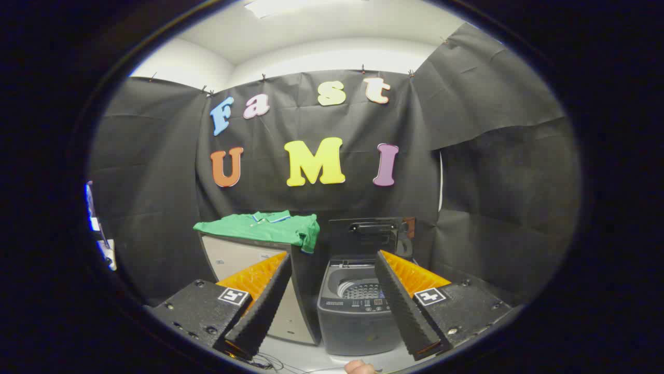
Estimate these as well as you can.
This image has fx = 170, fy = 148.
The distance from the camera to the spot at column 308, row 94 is 105.0 cm.
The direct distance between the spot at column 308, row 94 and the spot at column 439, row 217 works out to 138.5 cm.
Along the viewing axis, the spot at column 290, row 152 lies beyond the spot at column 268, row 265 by 96.0 cm.
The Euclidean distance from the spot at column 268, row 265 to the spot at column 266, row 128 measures 120.5 cm.
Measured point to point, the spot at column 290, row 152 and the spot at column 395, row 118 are 79.1 cm apart.
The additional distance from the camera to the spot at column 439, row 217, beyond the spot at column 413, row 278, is 89.1 cm.
